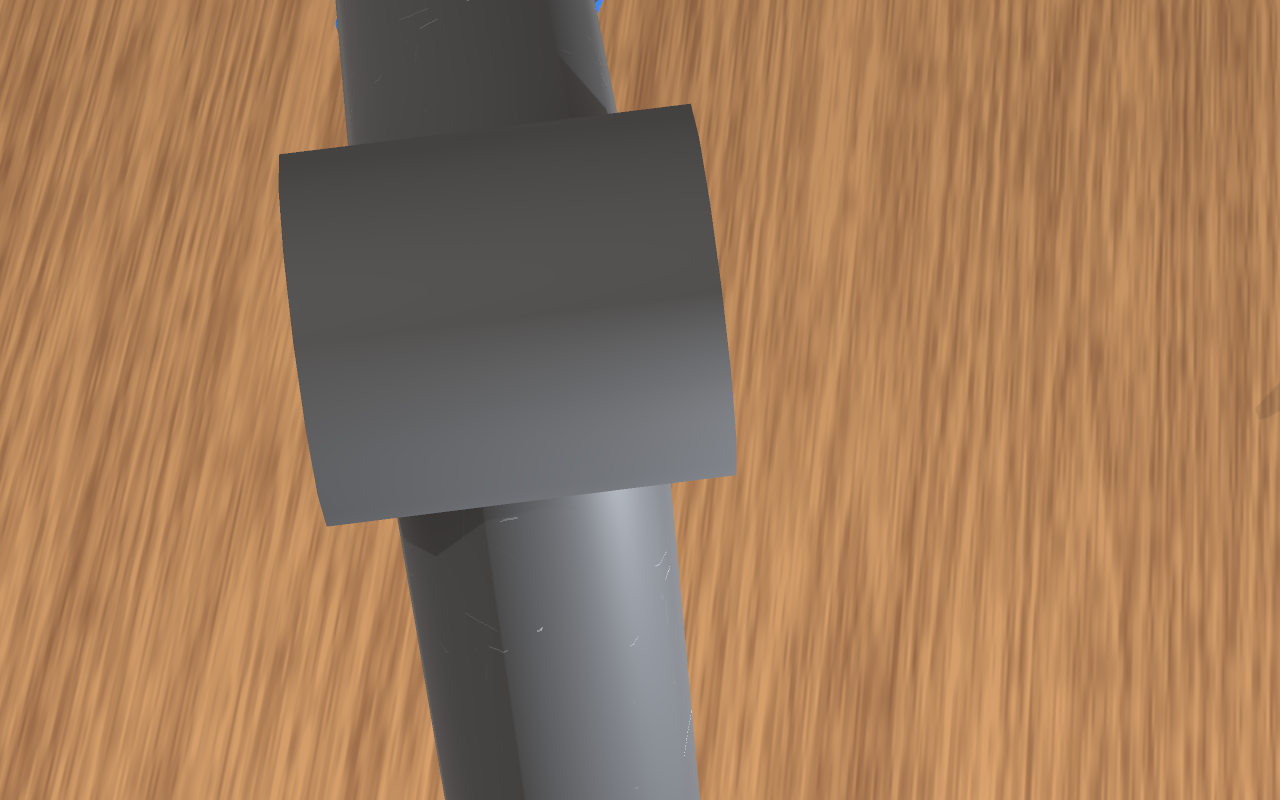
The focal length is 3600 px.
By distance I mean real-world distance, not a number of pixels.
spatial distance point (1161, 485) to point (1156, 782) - 0.7 ft
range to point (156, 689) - 7.4 ft
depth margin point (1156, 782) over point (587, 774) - 3.7 ft
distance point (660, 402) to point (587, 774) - 0.5 ft
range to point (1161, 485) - 7.6 ft
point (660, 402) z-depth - 3.1 ft
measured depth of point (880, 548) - 7.5 ft
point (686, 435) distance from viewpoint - 3.1 ft
